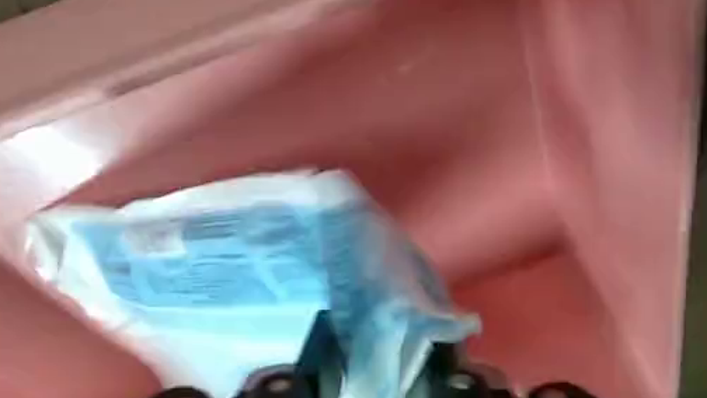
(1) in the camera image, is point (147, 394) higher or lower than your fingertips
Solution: lower
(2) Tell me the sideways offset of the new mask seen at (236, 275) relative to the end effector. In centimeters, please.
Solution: left by 5.6
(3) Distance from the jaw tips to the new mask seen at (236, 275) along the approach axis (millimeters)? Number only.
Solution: 37
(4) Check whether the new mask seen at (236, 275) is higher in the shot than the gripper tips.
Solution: yes
